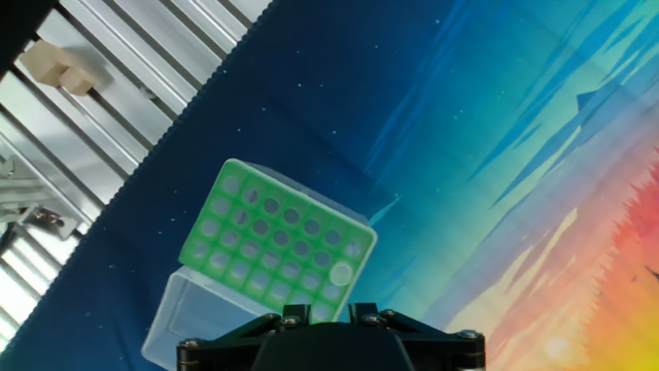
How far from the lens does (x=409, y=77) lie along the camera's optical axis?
0.46m

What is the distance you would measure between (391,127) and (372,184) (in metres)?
0.06

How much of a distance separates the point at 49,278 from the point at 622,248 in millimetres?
586

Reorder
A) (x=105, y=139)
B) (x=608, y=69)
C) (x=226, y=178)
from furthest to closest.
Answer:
(x=105, y=139) > (x=608, y=69) > (x=226, y=178)

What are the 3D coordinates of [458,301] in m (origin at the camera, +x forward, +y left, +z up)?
(0.469, -0.126, -0.110)

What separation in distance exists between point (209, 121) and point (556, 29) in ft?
1.16

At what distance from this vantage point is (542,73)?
45.5 centimetres

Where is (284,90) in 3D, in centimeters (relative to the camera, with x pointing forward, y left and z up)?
(47.1, 5.0, 10.3)

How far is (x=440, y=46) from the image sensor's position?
460mm

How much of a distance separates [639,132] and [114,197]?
53.0 cm

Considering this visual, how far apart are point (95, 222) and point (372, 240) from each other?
0.32m

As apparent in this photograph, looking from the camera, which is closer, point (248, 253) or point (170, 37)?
point (248, 253)

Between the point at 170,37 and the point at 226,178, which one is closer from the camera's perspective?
the point at 226,178

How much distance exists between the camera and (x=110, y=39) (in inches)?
18.93

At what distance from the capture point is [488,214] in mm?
464

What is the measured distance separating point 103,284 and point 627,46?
0.58m

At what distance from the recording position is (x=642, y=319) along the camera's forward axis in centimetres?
45.7

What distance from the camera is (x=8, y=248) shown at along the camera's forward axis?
0.50 meters

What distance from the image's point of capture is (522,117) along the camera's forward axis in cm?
45.8

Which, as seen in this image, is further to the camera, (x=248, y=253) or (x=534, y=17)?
(x=534, y=17)

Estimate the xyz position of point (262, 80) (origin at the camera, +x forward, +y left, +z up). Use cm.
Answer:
(47.2, 7.3, 11.3)

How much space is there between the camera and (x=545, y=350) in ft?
1.53

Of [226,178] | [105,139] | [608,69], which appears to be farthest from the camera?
[105,139]
